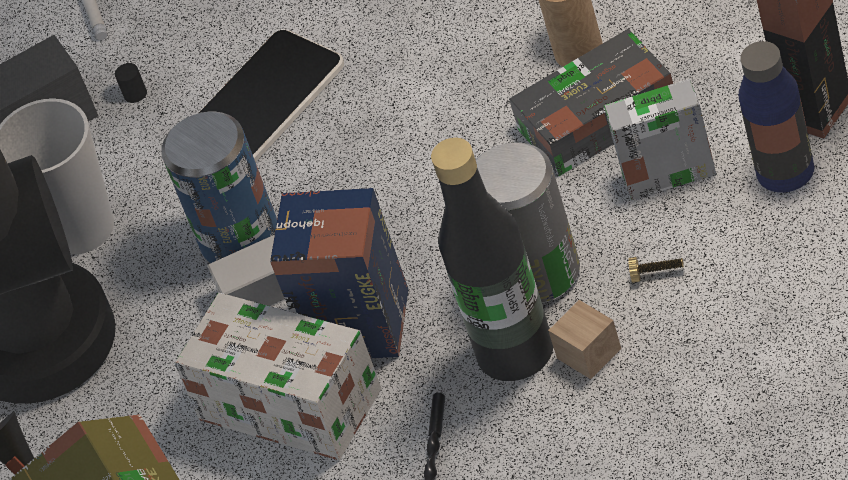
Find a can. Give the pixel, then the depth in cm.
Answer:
(218, 184), 285.6 cm

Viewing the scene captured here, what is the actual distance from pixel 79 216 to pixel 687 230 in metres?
0.484

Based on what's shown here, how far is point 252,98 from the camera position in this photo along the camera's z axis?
3.040m

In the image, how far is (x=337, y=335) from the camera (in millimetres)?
2773

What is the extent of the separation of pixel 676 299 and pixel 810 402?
148 mm

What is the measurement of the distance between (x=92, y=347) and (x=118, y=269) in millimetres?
103

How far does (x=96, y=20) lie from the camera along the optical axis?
313.3cm

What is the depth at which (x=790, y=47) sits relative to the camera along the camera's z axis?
2.821 m

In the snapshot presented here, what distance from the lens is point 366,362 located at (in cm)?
279.4

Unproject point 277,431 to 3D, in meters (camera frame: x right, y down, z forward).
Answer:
(-0.111, 0.144, 2.800)

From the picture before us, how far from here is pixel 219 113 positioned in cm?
287.8

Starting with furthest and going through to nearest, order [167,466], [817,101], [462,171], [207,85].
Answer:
[207,85] → [817,101] → [462,171] → [167,466]

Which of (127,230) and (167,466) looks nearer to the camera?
(167,466)

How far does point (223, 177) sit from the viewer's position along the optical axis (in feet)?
9.359

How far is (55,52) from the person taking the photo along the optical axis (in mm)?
3048

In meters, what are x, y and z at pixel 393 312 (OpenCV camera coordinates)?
(-0.023, 0.055, 2.833)

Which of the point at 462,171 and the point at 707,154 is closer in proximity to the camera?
the point at 462,171

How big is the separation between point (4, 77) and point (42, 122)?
0.348 ft
